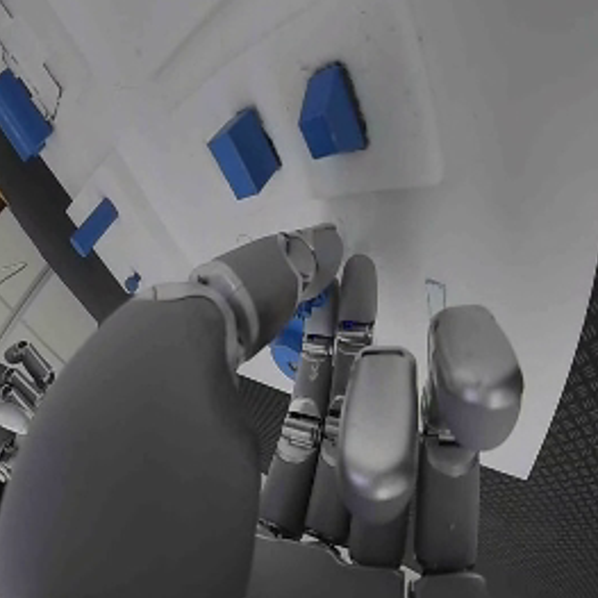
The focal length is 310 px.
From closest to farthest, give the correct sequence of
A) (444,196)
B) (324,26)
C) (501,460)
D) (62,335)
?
(324,26)
(444,196)
(501,460)
(62,335)

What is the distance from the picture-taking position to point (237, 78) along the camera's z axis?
10.0 centimetres

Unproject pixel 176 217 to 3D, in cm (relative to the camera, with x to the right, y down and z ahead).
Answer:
(-7.7, -4.4, 18.8)

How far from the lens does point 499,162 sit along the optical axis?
82mm

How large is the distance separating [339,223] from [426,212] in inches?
1.48

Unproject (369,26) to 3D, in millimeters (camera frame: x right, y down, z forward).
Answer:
(20, -58, 72)

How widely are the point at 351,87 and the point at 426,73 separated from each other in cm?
2.2

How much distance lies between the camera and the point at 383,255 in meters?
0.130

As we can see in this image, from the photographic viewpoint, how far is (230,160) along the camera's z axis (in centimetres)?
10.3

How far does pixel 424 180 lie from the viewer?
3.67 inches

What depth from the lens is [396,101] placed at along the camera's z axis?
82mm

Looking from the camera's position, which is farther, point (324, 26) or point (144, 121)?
point (144, 121)

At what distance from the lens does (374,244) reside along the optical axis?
129 mm

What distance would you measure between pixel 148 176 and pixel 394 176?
145mm

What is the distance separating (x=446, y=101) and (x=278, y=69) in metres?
0.051

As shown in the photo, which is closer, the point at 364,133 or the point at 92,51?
the point at 364,133

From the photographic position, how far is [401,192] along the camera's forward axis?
0.107 m

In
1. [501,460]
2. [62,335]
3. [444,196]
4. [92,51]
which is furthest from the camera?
[62,335]

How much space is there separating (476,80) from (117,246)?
269mm

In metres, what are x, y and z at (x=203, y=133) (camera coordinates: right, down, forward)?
(-0.039, -0.059, 0.125)

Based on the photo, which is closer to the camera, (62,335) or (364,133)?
(364,133)

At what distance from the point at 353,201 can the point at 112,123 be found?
14.6cm

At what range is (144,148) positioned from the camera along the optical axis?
0.522ft
